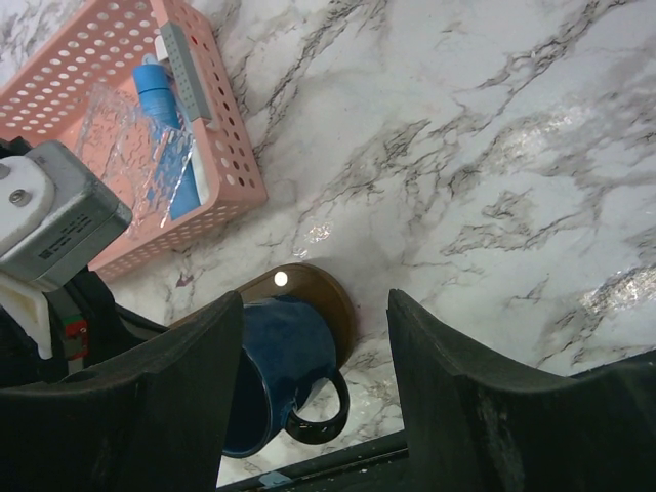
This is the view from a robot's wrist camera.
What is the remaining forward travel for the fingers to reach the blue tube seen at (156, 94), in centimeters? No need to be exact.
26 centimeters
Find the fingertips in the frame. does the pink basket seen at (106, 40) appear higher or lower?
Higher
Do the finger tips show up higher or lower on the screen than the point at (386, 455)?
Higher
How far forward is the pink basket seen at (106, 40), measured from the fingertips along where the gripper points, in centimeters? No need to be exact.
31 centimeters
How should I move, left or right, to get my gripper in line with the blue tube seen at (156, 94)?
Left
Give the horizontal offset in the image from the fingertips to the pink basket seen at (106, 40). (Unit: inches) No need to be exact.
Left by 8 inches
